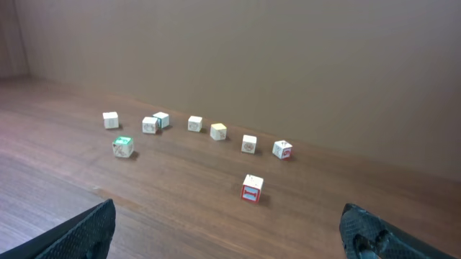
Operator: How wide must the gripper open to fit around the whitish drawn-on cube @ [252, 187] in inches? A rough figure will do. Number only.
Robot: 1
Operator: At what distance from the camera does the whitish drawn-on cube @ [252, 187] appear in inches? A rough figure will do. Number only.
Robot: 15
